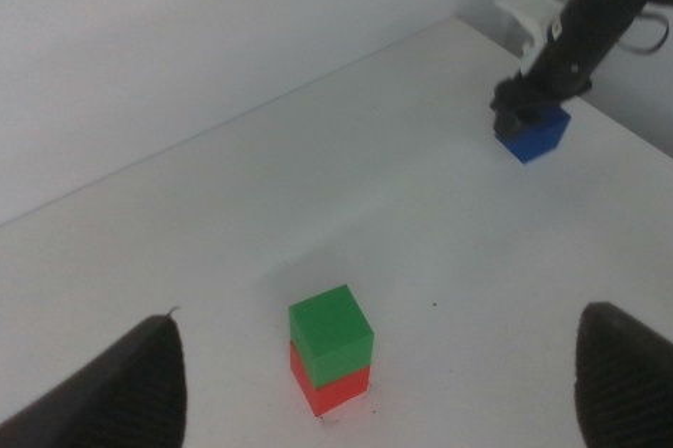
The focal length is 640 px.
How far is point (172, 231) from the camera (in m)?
0.68
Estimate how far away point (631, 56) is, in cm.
92.7
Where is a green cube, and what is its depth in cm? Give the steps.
Pixel: (332, 332)
Edge pixels: (314, 296), (349, 373)
Size in the image = √((349 - 314)² + (373 - 296)²) = 85 px
Real size ≈ 6.7 cm
Depth = focal length · real size / size in the image = 640 · 6.7 / 85 = 50.4 cm
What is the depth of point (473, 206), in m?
0.70
